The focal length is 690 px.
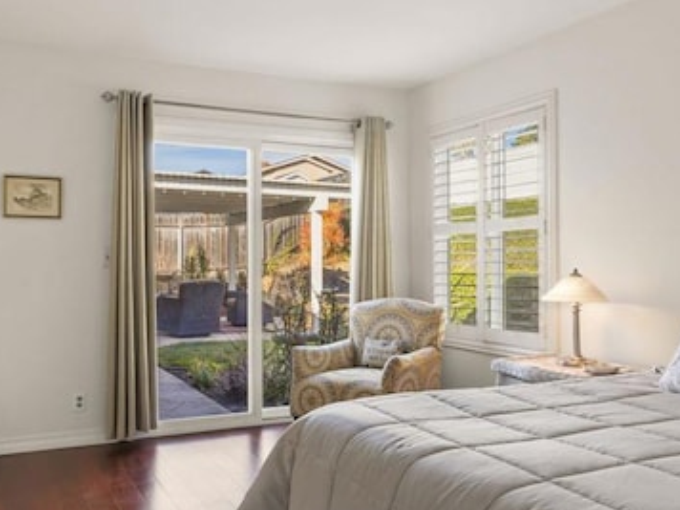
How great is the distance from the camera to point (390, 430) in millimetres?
2043

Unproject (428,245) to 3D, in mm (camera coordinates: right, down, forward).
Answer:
(678, -72, 5376)

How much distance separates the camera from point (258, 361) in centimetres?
508

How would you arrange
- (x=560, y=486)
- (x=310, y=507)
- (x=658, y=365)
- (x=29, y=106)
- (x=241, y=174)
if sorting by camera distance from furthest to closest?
(x=241, y=174), (x=29, y=106), (x=658, y=365), (x=310, y=507), (x=560, y=486)

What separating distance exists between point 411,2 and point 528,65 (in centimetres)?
113

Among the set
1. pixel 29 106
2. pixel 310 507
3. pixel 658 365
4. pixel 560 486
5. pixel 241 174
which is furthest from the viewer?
pixel 241 174

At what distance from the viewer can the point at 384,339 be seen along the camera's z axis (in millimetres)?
4693

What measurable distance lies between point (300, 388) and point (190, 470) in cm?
86

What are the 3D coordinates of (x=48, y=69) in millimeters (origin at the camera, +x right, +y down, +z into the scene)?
(-1893, -1202, 4341)

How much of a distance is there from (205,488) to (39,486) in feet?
2.96

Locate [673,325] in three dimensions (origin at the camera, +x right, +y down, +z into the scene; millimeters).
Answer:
(1667, 357, 3568)

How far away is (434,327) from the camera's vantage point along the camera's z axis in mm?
4631

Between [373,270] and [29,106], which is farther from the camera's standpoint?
[373,270]

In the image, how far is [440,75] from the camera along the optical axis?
17.1ft

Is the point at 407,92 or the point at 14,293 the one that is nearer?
the point at 14,293

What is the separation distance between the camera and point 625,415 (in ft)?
7.45

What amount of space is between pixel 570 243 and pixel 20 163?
11.3ft

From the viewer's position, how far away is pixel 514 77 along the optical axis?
459cm

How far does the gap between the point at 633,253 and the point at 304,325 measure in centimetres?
247

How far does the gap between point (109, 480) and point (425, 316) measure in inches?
88.3

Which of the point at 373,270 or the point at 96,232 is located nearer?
the point at 96,232

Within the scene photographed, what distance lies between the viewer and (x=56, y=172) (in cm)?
437

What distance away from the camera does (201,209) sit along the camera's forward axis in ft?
16.3
